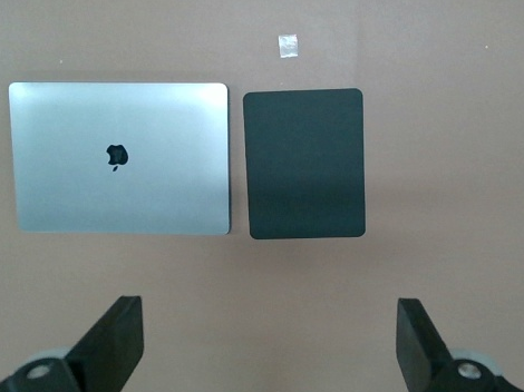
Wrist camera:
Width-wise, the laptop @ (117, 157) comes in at 8.2 inches.
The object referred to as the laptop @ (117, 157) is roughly 12.0 inches long.
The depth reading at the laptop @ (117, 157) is 23.5 inches.
